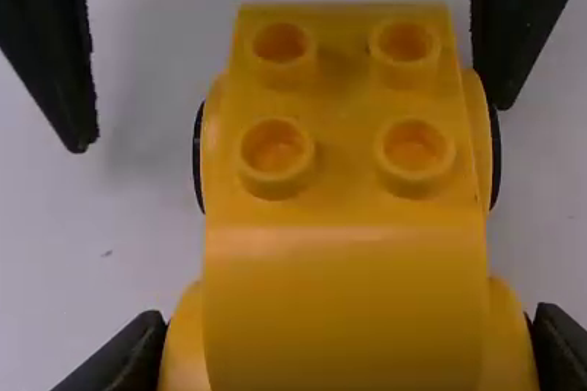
Tell me how far the end effector's fingertips are from the yellow car located at (342, 288). Use millimetres. Tell me briefly. The yellow car located at (342, 288) lies roughly 32mm from the fingertips.
